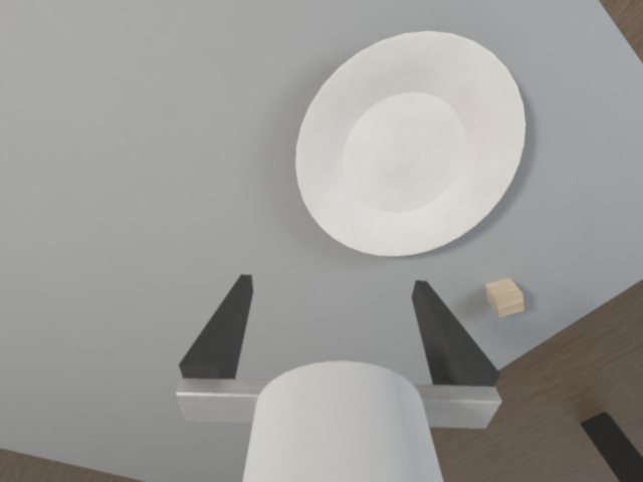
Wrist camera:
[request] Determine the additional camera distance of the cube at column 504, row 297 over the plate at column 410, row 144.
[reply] ~7.4 centimeters
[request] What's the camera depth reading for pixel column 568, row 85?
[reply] ~27.0 centimeters
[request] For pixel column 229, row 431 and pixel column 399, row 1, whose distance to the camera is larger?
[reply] pixel column 229, row 431
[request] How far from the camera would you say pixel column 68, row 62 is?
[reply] ~24.9 centimeters
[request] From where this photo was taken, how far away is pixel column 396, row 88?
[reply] ~26.1 centimeters
